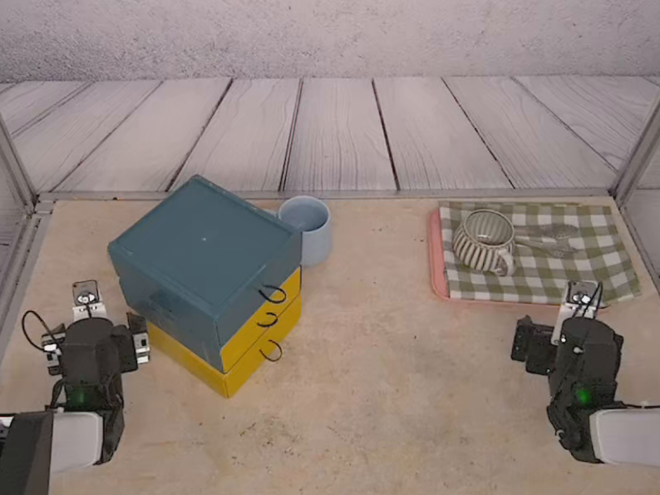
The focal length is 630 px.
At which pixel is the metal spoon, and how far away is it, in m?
(560, 240), 1.153 m
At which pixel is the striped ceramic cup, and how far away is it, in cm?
(485, 239), 114.2 cm
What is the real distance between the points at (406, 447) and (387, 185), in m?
0.545
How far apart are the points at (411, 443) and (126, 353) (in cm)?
42.7
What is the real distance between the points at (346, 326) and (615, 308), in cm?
45.3
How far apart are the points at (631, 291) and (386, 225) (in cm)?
42.6
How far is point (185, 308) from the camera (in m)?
0.807
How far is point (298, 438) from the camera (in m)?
0.916
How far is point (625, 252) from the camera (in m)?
1.094
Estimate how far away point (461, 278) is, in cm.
109.0
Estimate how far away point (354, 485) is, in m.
0.873
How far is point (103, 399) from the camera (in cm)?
74.2
